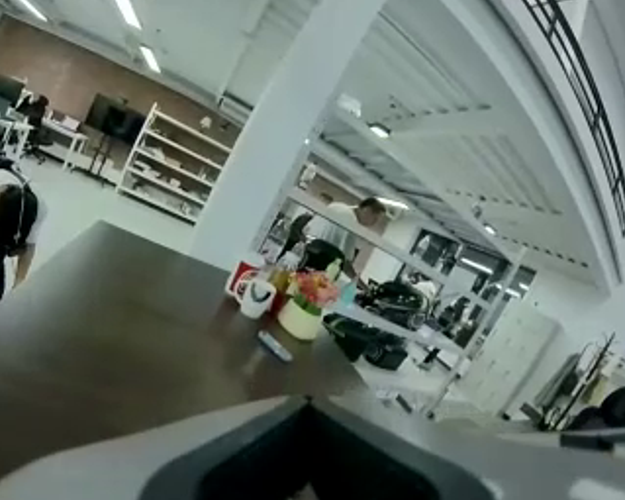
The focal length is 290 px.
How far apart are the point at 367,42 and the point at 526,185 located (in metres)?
2.218

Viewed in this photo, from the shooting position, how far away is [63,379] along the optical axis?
0.284m

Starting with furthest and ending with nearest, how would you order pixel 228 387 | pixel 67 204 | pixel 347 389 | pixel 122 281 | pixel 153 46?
pixel 153 46
pixel 67 204
pixel 347 389
pixel 122 281
pixel 228 387

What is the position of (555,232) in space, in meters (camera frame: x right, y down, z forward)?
(3.227, -0.250, 3.313)

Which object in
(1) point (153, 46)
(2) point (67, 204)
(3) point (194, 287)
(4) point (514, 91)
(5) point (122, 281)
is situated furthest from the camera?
(1) point (153, 46)

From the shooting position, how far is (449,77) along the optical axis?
1.956 metres

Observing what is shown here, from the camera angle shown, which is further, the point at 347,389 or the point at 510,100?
the point at 510,100

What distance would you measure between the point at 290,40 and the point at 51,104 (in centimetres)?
432.2

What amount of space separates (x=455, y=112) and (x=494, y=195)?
1.735m

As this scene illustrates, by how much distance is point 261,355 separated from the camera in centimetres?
60.7

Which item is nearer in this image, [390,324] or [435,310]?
[390,324]

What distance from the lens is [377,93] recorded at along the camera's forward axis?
108.85 inches

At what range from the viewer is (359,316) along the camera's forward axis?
1581 mm

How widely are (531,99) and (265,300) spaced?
196.4 centimetres

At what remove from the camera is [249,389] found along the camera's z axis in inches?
18.93

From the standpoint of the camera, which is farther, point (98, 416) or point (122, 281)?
point (122, 281)

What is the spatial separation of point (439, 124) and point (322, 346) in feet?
8.099

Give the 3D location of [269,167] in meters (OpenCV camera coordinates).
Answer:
(-0.163, -0.313, 1.094)

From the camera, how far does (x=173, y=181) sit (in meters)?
4.704

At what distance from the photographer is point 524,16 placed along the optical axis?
3.854 ft

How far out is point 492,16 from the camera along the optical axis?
1212mm

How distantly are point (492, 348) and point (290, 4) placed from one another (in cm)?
528.9

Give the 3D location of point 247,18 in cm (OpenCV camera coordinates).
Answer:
(-52.7, -193.0, 207.9)
